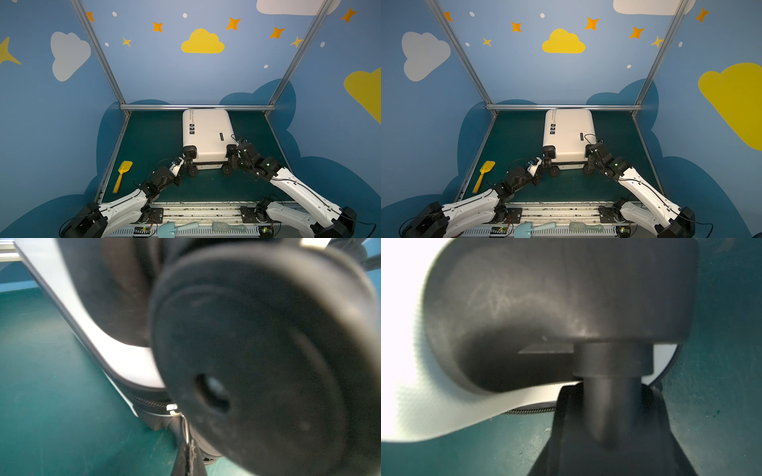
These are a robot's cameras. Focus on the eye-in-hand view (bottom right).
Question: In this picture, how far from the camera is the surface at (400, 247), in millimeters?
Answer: 67 millimeters

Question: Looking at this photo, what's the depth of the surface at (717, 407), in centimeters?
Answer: 21.3 centimeters

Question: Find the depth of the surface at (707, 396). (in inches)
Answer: 8.5 inches

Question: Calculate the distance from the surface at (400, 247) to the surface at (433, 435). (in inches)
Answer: 2.1 inches

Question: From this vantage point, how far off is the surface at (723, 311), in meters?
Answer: 0.207 meters

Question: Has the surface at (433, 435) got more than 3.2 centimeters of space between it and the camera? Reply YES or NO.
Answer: YES

